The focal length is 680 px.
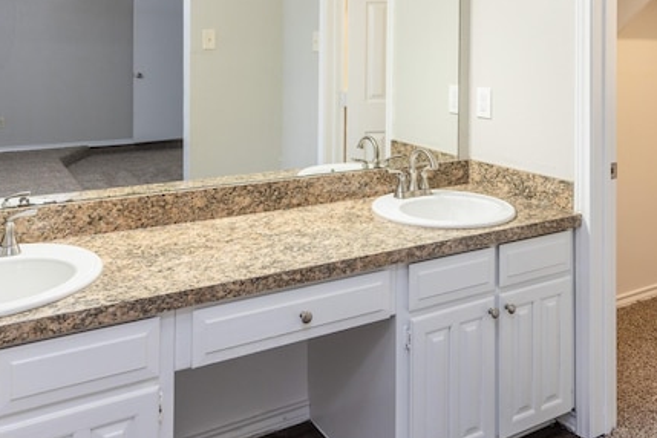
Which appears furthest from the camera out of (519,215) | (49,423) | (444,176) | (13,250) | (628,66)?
(628,66)

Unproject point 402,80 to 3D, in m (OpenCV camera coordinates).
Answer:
(0.27, -0.51, 2.50)

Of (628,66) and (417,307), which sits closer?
(417,307)

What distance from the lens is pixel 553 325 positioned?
2103 mm

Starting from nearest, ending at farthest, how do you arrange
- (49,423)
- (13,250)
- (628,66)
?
(49,423) < (13,250) < (628,66)

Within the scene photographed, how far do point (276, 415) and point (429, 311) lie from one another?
0.77 metres

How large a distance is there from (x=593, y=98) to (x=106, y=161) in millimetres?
1450

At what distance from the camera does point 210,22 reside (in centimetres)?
211

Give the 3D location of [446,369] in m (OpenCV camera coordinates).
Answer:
(0.33, 0.43, 1.91)

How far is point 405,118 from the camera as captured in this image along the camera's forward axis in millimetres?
2510

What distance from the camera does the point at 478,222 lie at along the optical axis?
77.1 inches

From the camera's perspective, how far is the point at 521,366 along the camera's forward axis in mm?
2051

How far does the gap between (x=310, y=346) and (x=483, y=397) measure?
0.63 m

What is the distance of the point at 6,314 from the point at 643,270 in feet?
10.3

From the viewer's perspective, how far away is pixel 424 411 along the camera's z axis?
1.88 metres

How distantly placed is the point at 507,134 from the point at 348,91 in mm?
578

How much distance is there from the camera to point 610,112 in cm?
205

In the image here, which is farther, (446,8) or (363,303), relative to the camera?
(446,8)

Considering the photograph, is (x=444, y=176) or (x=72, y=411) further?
(x=444, y=176)

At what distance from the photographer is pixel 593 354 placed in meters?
2.14

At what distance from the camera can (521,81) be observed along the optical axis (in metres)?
2.27

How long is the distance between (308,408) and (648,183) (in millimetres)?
2184

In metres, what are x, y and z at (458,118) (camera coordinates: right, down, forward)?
(0.49, -0.37, 2.52)
